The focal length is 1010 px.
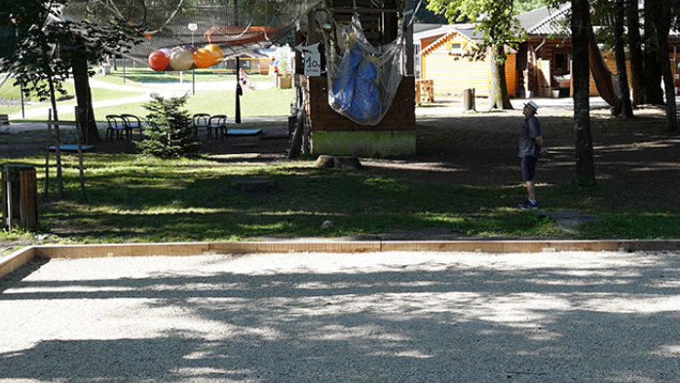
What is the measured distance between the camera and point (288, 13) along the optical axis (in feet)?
76.8

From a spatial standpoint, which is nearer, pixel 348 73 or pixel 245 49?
pixel 348 73

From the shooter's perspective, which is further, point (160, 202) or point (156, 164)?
point (156, 164)

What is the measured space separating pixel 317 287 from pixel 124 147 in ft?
55.6

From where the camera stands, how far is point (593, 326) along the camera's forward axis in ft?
29.0

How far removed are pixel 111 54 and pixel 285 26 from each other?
601 cm

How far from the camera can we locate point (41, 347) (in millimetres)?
8842

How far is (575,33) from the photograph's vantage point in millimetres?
17416

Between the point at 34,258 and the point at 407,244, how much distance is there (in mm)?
4582

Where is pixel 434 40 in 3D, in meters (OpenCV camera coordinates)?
(4.94, -7.84, 52.75)

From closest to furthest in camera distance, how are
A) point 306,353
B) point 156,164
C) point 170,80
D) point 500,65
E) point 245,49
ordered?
point 306,353, point 156,164, point 245,49, point 500,65, point 170,80

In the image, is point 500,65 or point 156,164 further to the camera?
point 500,65

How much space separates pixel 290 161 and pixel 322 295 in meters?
12.9

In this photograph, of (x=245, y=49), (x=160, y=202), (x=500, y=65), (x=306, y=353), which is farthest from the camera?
(x=500, y=65)

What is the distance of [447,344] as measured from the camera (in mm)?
8471

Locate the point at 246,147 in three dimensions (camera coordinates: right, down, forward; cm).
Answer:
(-232, -111, 2665)

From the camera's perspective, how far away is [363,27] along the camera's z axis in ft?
80.3

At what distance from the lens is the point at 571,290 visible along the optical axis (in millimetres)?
10382

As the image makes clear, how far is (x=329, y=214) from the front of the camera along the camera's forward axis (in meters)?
15.6

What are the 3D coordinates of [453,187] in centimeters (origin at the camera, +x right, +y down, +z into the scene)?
(209, -7, 1847)

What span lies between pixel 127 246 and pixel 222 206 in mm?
3652

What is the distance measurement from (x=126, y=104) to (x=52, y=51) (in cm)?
2729

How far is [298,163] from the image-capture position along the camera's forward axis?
22.9 m
